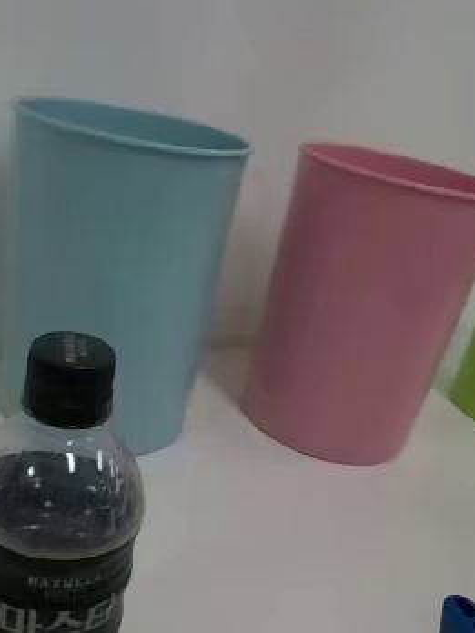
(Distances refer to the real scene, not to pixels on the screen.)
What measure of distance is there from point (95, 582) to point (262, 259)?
20.22 inches

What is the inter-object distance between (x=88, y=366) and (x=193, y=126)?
374 millimetres

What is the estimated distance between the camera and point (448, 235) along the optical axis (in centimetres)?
51.6

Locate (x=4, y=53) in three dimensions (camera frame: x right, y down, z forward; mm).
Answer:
(-169, -189, 535)

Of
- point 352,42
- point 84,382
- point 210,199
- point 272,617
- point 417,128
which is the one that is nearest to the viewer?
point 84,382

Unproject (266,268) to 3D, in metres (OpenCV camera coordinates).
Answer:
(0.028, -0.047, 0.739)

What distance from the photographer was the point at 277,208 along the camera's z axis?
0.716 m

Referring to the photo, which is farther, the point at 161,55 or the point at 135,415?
the point at 161,55

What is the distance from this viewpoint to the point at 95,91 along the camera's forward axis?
58.0 cm

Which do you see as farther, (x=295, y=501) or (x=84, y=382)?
(x=295, y=501)

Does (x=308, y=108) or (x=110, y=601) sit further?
(x=308, y=108)

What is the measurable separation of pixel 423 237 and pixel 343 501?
0.645 ft

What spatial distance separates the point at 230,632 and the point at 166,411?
0.612 feet

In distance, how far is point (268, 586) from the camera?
41.8 cm

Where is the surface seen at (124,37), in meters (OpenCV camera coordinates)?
(-0.087, -0.211, 0.576)

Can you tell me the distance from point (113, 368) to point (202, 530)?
25.0 cm

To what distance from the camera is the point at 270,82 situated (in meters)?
0.658

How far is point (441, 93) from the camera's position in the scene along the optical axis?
76.2 centimetres

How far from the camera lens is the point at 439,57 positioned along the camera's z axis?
2.437 feet

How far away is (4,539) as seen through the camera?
0.231 metres

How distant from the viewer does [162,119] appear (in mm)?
575

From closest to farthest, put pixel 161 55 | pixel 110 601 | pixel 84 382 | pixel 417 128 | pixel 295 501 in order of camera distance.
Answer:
pixel 84 382 < pixel 110 601 < pixel 295 501 < pixel 161 55 < pixel 417 128

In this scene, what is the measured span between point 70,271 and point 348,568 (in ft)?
0.859
